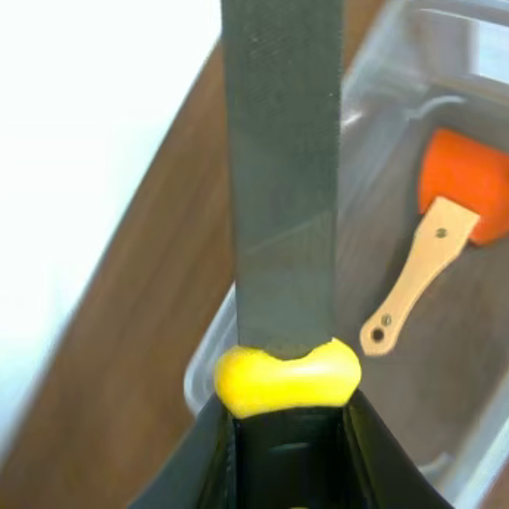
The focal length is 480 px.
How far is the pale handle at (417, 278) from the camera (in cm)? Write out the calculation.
Physical span ≈ 12.8 cm
Opposite edges: (375, 355), (458, 205)
Apparent span = sqrt((458 - 375)^2 + (355 - 205)^2) = 171 px
Distance = focal length * physical span / apparent span = 480 * 12.8 / 171 = 35.9 cm
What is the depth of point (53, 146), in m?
0.407
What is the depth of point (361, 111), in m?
0.334
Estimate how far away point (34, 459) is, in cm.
49.1
